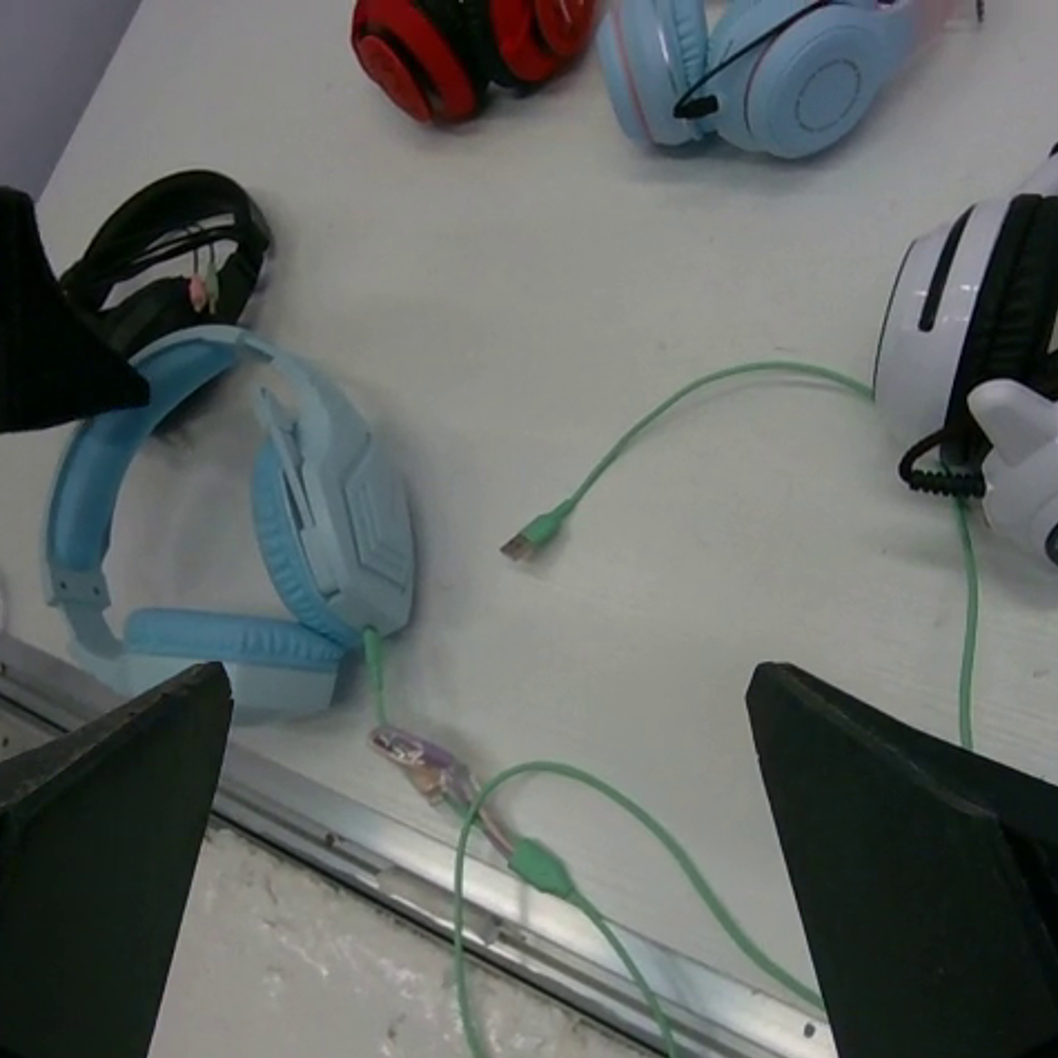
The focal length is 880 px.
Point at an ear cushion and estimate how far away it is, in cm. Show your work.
Position in the image: (275, 524)
Edges: (254, 471), (329, 638)
Apparent span = √((329 − 254)² + (638 − 471)²) = 183 px
Real span ≈ 8.6 cm
Distance = focal length × real span ÷ apparent span = 880 × 8.6 ÷ 183 = 41.4 cm
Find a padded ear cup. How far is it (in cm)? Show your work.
Position in the image: (1036, 243)
Edges: (971, 318), (1048, 342)
Apparent span = √((1048 − 971)² + (342 − 318)²) = 81 px
Real span ≈ 2.5 cm
Distance = focal length × real span ÷ apparent span = 880 × 2.5 ÷ 81 = 27.2 cm
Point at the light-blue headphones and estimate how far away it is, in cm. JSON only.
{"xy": [785, 76], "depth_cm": 39.0}
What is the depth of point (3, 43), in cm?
76.9
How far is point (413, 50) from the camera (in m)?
0.51
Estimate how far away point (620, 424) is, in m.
0.44
